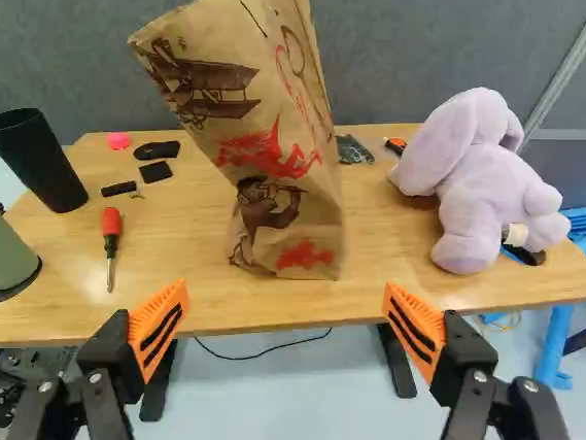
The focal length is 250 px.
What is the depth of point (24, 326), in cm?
31.7
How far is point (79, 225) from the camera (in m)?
0.449
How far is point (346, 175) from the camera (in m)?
0.565
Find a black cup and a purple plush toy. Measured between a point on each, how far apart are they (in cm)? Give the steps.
Black cup: pixel (21, 135), depth ≈ 36.5 cm
Purple plush toy: pixel (459, 158), depth ≈ 38.2 cm
Gap across the image ≈ 67.7 cm
Depth gap = 38.2 - 36.5 = 1.7 cm
Total distance = √(gap across the image² + depth gap²) = √(67.7² + 1.7²) = 67.7 cm
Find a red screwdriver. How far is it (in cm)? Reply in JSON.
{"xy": [109, 216], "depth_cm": 42.7}
